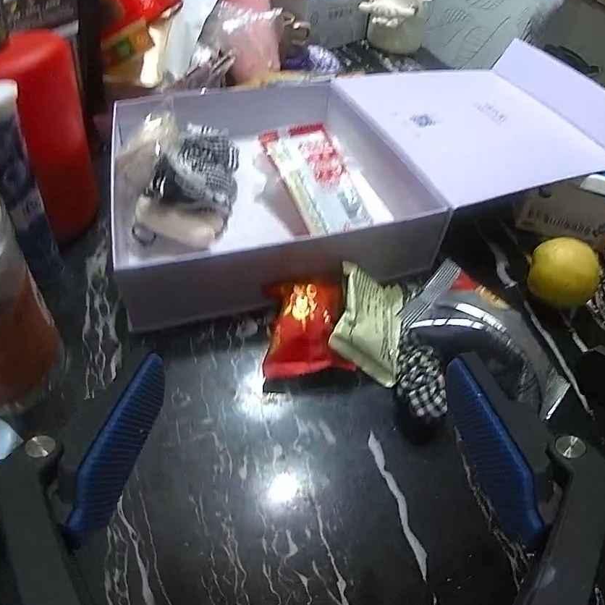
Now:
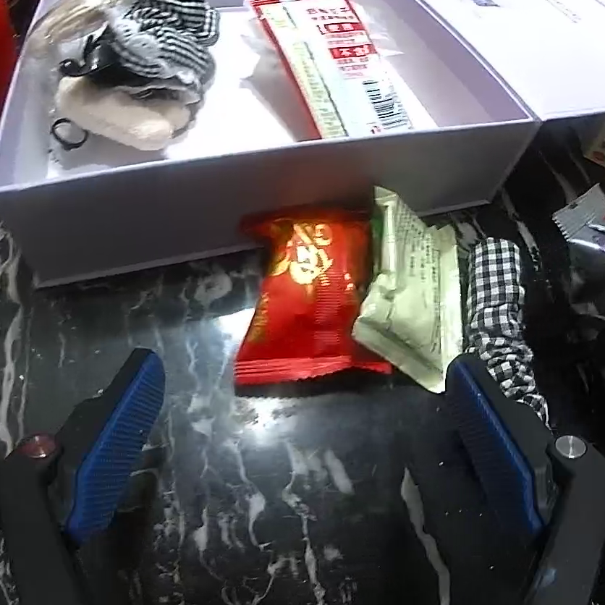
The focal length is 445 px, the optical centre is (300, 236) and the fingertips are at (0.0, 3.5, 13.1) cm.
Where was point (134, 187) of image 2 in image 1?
[191, 269]
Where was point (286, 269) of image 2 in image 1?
[289, 311]
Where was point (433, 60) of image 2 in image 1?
[386, 171]
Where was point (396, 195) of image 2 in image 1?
[357, 267]
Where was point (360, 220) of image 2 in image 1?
[335, 282]
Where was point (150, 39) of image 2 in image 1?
[198, 176]
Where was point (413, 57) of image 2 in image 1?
[373, 170]
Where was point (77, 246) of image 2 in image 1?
[162, 303]
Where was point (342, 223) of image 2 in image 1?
[323, 284]
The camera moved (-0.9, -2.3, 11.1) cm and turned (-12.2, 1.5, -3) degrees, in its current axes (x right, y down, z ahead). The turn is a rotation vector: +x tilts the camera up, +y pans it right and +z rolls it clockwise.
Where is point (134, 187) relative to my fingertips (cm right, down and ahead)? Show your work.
Same point in image 1: (191, 269)
Lens distortion: too large to triangulate
Depth by eye ≈ 13.6 cm
Right of the camera ≈ -5.3 cm
Down from the camera ≈ -1.6 cm
From the fingertips = (right, down, depth) − fingertips = (-5.3, -1.6, 13.6) − (0.0, 3.5, 13.1) = (-5.3, -5.1, 0.5) cm
If I closed now, would that point be between the fingertips? no
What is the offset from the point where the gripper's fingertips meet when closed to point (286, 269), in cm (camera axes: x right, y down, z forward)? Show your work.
Same point in image 1: (289, 311)
Lens distortion: small
With the camera's turn undone = (289, 311) rotated by (12.2, -1.5, 3) degrees = (276, 215)
Disparity in y = 215 − 269 = -54 px
Pixels from centre = 215 − 236 = -21 px
Depth = (focal length × move down − pixels from centre × move ahead) ÷ disparity = (445 × (-2.3) − (-21) × 11.1) ÷ (-54) = (-1023.5 − (-233.1)) ÷ (-54) = -790.4 ÷ (-54) = 14.6 cm
Right of the camera = (x − centre x) × depth ÷ focal length = (286 − 300) × 14.6 ÷ 445 = -0.5 cm
Down from the camera = (y − centre y) × depth ÷ focal length = (269 − 236) × 14.6 ÷ 445 = 1.1 cm
From the fingertips = (right, down, depth) − fingertips = (-0.5, 1.1, 14.6) − (0.0, 3.5, 13.1) = (-0.5, -2.4, 1.5) cm
If I closed now, would that point be between the fingertips? no
